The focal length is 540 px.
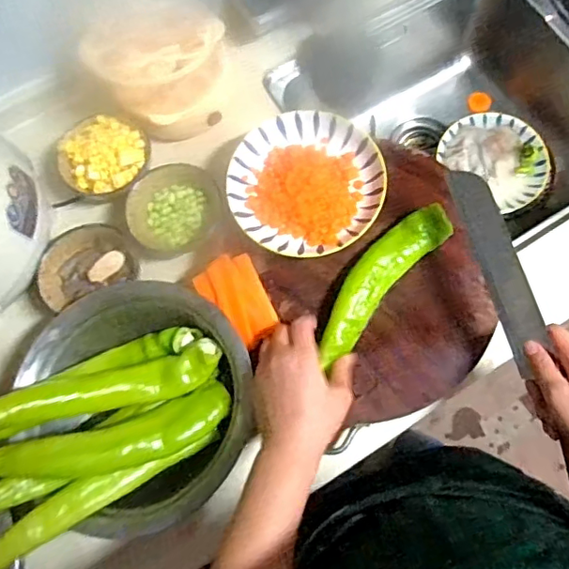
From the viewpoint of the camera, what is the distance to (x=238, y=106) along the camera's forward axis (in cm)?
68.5

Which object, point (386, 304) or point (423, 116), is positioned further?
point (423, 116)

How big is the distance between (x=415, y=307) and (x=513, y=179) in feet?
1.229

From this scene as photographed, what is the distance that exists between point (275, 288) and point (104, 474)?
0.236 metres

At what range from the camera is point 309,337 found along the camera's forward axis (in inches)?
20.32

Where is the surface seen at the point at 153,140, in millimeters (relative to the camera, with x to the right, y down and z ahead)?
(-158, -178, 662)

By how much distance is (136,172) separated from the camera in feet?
2.123

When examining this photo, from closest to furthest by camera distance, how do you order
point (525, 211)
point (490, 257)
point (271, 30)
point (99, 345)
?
point (490, 257), point (99, 345), point (271, 30), point (525, 211)

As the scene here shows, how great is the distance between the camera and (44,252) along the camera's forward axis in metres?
0.624

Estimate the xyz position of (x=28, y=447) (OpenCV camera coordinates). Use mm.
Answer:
(-227, 143, 531)

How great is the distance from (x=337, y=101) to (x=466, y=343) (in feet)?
1.442

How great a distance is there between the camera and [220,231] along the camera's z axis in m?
0.672

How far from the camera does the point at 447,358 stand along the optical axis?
1.856ft

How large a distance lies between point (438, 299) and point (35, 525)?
0.432 m

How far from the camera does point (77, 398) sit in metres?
0.541

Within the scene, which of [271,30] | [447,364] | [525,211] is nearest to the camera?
[447,364]

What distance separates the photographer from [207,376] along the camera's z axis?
0.577 meters

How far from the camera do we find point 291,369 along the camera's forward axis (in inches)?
19.66

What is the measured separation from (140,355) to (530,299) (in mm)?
408

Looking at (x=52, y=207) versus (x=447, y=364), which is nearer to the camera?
(x=447, y=364)

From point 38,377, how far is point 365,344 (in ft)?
1.092

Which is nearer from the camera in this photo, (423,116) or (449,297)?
(449,297)

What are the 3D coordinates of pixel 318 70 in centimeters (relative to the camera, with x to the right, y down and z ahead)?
(5.2, -32.0, 77.5)
